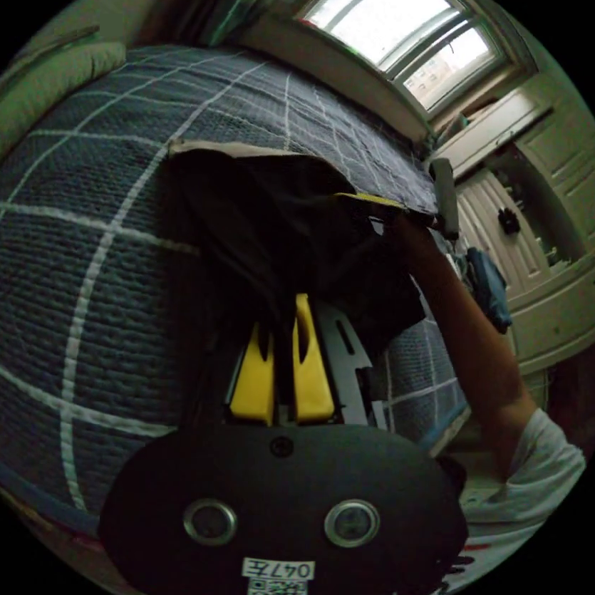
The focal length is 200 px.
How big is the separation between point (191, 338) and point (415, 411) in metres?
0.431

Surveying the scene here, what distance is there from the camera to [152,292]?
165 mm

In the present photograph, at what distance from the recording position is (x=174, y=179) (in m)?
0.217

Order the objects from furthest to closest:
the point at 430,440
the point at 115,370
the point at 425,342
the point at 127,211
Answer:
the point at 425,342, the point at 430,440, the point at 127,211, the point at 115,370

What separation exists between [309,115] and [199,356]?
2.955 feet

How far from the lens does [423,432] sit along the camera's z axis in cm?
33.1

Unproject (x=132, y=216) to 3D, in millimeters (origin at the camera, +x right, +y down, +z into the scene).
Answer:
(-189, -94, 172)

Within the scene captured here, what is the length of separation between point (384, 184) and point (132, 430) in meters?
1.010

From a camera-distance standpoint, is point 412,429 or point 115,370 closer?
point 115,370

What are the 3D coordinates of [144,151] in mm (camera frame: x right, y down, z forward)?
(-231, -224, 200)

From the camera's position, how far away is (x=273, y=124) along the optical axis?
1.301 ft

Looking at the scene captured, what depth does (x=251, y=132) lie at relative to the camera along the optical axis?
1.127 ft

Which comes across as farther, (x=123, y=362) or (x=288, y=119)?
(x=288, y=119)

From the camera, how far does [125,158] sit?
0.593ft

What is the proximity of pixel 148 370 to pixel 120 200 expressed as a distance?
202 mm

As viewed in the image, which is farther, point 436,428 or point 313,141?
point 313,141

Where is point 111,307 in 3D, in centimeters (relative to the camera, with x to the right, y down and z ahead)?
(-17.1, 1.0, 13.6)

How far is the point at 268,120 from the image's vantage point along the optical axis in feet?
1.297

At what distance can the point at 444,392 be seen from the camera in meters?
0.442

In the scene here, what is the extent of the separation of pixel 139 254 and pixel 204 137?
0.267m

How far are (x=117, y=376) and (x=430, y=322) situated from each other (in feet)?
2.211

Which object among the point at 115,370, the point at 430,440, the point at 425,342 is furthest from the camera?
the point at 425,342

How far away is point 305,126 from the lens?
1.728 feet
